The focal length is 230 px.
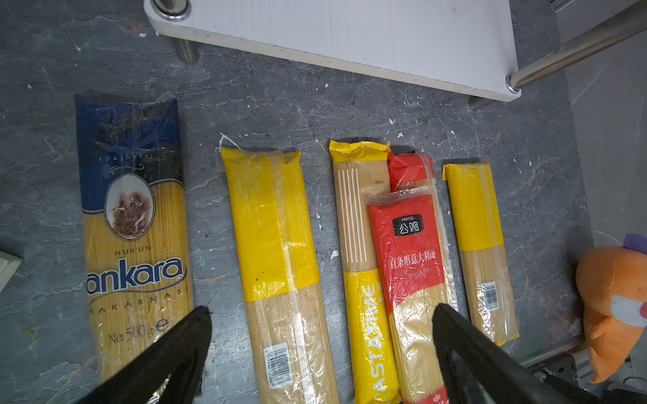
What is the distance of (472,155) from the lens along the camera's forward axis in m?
0.40

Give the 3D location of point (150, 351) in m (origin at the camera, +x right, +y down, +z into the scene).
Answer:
(-0.052, 0.045, 0.068)

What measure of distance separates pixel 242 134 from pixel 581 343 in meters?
0.71

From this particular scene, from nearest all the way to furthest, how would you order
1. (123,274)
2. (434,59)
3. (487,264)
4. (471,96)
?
(123,274) → (434,59) → (487,264) → (471,96)

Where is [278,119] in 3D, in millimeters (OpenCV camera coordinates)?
(-56, -87, 289)

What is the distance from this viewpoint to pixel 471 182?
1.172 ft

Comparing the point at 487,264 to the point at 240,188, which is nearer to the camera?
the point at 240,188

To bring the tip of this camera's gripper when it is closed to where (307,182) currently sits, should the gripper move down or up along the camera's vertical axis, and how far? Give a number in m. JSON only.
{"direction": "up", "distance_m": 0.062}

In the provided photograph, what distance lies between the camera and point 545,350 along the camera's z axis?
0.41m

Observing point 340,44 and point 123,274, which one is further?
point 340,44

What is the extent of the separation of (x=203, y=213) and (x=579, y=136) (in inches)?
31.16

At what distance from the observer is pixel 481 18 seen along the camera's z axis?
348 millimetres

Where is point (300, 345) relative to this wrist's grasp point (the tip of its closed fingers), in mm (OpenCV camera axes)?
(-23, 101, 146)

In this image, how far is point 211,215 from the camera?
0.821 feet

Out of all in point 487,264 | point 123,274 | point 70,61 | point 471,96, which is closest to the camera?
point 123,274

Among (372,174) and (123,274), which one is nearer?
(123,274)

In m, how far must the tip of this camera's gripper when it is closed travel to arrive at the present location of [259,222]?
0.17

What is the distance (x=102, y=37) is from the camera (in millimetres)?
235

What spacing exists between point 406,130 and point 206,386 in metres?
0.39

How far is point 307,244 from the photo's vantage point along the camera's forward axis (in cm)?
25.9

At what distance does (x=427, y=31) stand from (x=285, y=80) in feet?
0.66

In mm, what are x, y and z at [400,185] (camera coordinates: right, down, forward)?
(106, -8, 307)

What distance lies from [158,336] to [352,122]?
310 mm

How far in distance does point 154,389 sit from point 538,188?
0.62m

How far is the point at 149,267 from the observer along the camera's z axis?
0.20m

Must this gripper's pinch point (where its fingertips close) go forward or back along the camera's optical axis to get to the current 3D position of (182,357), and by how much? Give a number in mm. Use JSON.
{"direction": "back", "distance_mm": 17}

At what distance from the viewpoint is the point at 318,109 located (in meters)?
0.31
